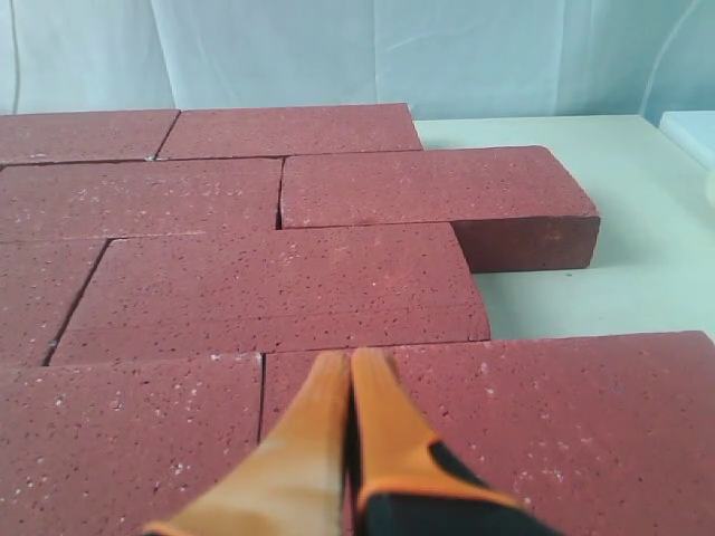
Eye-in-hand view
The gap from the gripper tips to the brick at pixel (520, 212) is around 31 cm.
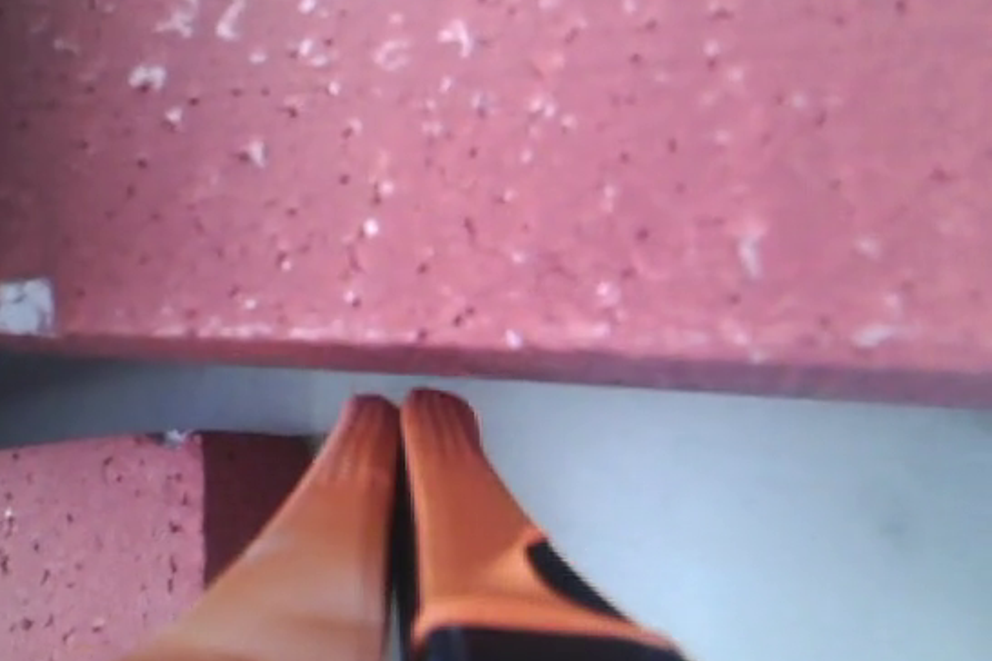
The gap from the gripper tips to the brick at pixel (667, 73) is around 6 cm.
